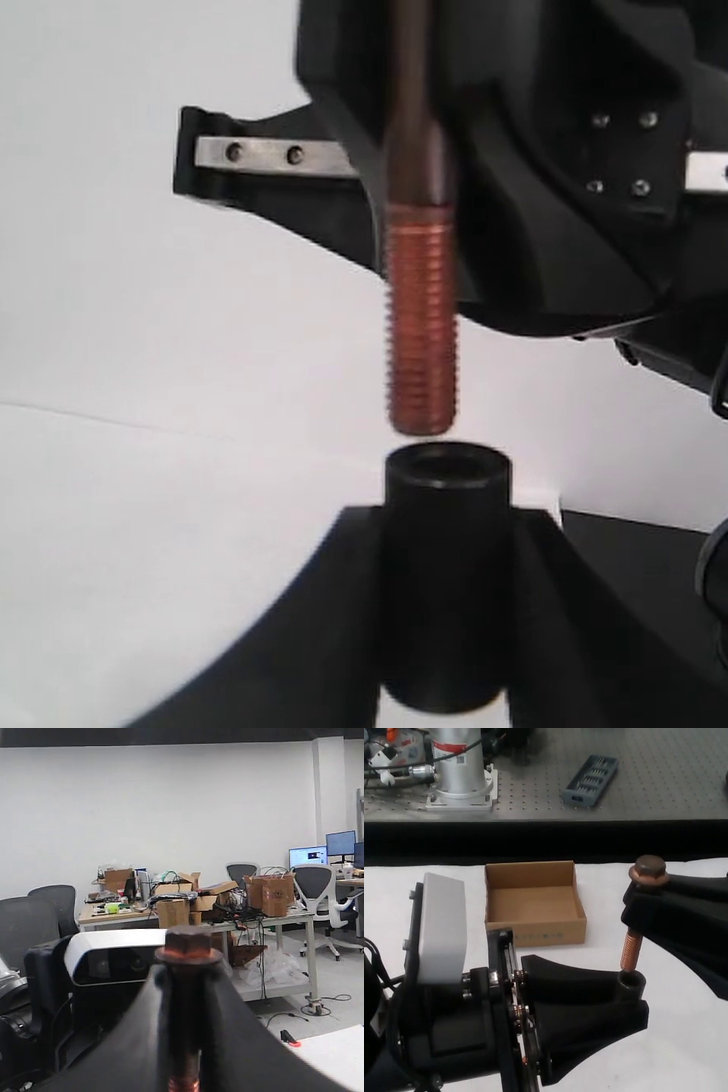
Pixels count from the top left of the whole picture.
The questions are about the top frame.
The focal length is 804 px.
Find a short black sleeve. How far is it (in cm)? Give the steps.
Position in the image: (446, 580)
Opposite edges: (443, 714), (449, 442)
Size in the image = sqrt((449 - 443)^2 + (714 - 442)^2) = 272 px
True size ≈ 3.6 cm
Distance = focal length * true size / size in the image = 804 * 3.6 / 272 = 10.6 cm
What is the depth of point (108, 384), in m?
0.715
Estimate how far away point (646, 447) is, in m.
0.704
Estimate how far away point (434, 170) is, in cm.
10.0
